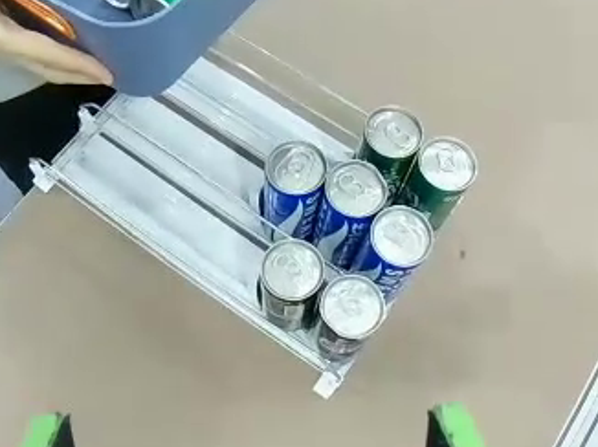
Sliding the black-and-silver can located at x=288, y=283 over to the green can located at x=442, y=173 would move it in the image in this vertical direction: up.
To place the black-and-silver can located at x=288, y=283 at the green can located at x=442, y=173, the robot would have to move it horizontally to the right in the image.
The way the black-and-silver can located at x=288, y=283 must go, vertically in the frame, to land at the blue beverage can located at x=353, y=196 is up.
